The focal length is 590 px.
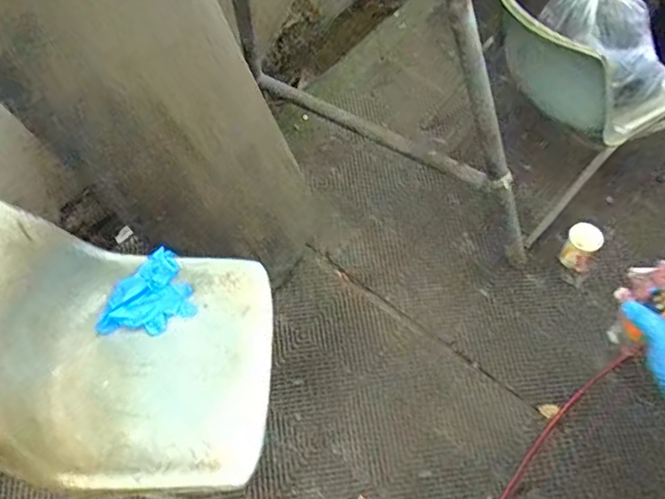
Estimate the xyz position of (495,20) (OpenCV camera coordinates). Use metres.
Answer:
(0.421, -0.592, 1.536)

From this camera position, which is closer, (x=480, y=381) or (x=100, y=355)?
(x=100, y=355)

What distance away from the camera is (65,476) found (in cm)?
99.0

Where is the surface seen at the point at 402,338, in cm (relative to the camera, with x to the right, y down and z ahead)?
(19.4, 24.5, 163.4)

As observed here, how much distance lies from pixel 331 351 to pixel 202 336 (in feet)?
1.72

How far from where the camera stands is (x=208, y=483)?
1.01 metres

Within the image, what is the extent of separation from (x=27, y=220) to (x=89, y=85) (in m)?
0.32

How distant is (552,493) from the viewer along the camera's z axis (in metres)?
1.43

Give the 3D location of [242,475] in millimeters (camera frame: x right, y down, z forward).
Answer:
(-157, 397, 1041)

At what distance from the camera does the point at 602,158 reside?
1739 mm

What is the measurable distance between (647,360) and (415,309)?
986mm

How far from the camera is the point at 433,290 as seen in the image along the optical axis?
1.72 metres

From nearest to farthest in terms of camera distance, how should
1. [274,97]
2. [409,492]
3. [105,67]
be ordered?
[105,67]
[409,492]
[274,97]

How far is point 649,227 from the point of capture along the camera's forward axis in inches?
79.19

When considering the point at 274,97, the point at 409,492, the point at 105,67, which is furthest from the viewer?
the point at 274,97

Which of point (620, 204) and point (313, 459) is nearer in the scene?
point (313, 459)

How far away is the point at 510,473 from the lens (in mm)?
1486

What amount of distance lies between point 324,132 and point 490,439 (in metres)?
1.07

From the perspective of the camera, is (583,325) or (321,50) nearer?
(583,325)

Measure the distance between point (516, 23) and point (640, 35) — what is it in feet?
1.14

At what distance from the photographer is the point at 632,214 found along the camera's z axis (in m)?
2.00

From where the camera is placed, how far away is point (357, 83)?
6.924 ft

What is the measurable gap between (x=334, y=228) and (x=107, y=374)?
2.773ft
